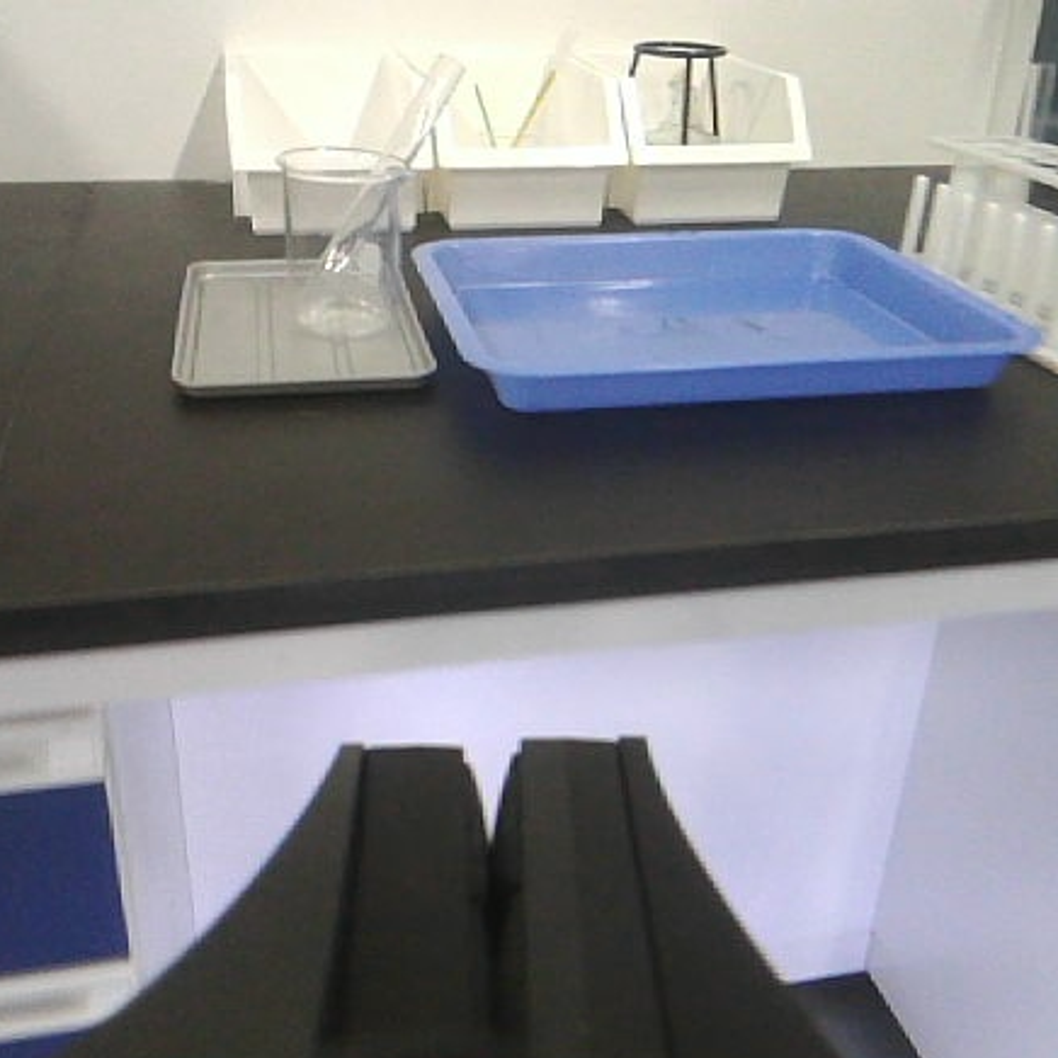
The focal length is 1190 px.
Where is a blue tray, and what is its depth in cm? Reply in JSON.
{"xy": [653, 316], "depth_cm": 78.2}
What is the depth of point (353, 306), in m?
0.733
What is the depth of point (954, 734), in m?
1.048
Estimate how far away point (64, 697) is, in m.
0.485
